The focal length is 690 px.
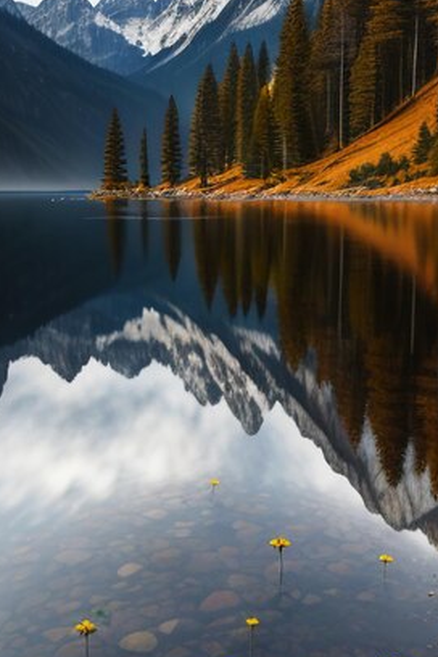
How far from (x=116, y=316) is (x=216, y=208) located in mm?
56666

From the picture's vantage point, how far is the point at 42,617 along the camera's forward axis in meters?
5.75

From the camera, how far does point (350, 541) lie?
7.03 meters

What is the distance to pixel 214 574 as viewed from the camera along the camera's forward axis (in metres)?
6.43

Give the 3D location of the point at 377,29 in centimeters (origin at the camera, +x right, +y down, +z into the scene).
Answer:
(1802, -3389, 7990)

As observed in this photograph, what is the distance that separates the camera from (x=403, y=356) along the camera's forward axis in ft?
46.4

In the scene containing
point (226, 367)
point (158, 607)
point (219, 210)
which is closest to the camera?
point (158, 607)

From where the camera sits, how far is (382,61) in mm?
80897

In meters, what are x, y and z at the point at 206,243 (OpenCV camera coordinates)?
(-0.68, -4.72, 38.99)

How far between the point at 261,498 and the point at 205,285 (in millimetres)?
17659

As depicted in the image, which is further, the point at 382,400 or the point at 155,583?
the point at 382,400

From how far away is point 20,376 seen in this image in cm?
1460

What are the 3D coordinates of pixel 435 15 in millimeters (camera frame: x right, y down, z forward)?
(23865, -34462, 77520)

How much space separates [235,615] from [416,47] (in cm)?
8033

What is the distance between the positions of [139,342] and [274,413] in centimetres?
709

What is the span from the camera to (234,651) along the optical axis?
5223mm

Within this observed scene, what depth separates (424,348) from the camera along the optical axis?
14.7m

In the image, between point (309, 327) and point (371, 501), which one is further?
point (309, 327)

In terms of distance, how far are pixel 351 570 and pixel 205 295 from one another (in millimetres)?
17740

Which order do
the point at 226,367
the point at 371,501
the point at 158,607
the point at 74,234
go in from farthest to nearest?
the point at 74,234
the point at 226,367
the point at 371,501
the point at 158,607

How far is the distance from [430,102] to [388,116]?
8278 millimetres

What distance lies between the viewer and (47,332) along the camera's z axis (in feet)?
61.8

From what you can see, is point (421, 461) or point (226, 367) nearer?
point (421, 461)
